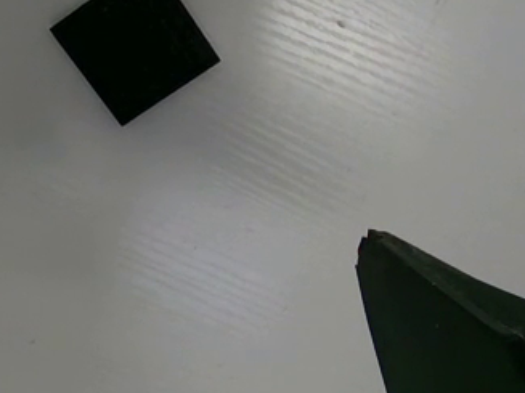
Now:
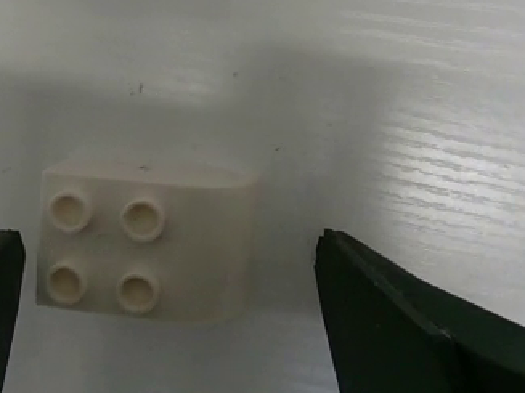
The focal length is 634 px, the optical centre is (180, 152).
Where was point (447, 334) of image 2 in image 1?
on the gripper
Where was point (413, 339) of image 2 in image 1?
on the gripper
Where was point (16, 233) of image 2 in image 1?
on the gripper
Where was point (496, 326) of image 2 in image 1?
on the gripper
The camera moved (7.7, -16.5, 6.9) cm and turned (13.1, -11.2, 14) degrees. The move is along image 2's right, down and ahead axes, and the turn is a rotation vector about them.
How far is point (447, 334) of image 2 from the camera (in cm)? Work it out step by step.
In image 1: it moves with the camera, so can't triangulate
Depth by eye ≈ 8.5 cm
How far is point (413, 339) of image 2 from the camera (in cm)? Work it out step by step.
In image 1: it moves with the camera, so can't triangulate
Depth by eye ≈ 9.1 cm
